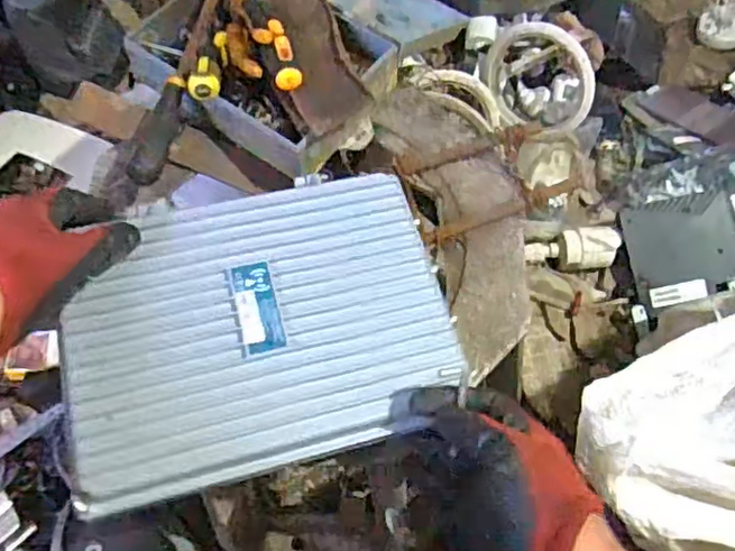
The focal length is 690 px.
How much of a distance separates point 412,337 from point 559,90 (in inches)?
28.62

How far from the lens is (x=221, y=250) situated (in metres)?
0.522

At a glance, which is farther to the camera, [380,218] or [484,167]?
[484,167]

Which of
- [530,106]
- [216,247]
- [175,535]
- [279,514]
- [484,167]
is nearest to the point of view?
[216,247]

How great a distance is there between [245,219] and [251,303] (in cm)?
7.8

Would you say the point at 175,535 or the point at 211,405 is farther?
the point at 175,535

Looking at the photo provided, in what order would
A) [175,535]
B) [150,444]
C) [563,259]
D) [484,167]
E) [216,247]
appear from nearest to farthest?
[150,444] < [216,247] < [484,167] < [175,535] < [563,259]

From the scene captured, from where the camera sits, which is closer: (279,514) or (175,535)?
(175,535)

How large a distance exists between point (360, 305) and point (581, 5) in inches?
34.21

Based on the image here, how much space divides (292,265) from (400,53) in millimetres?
259

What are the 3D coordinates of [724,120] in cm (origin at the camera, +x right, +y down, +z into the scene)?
(58.1, -25.2, 109.1)

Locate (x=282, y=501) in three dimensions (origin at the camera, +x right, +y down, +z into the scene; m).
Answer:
(-0.104, 0.280, 0.863)

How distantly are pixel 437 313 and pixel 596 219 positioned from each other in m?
0.583

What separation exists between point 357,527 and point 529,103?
2.203ft

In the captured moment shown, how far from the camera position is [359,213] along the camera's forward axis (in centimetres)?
54.8

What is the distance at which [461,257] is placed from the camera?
0.618 metres

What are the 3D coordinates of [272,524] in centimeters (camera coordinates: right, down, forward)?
(-11.5, 30.5, 85.1)

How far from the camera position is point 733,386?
1.665ft

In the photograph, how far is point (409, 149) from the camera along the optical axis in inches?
26.27

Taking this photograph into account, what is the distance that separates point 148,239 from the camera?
0.522 meters

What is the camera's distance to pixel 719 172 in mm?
956

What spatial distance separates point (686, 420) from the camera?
476 millimetres

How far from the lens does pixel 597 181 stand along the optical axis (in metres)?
1.054
